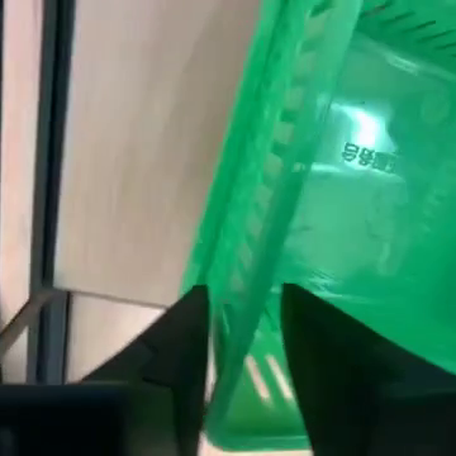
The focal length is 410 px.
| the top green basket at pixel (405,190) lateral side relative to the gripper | Right. |
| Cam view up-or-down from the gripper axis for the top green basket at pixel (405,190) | Up. |
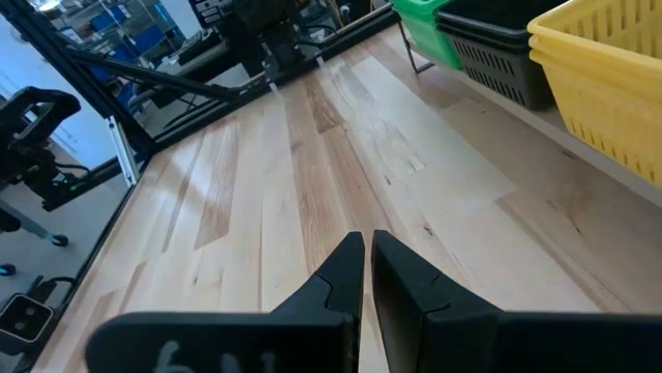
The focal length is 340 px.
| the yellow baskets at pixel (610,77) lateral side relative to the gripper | Right. |
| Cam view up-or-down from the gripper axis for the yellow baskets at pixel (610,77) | Up. |
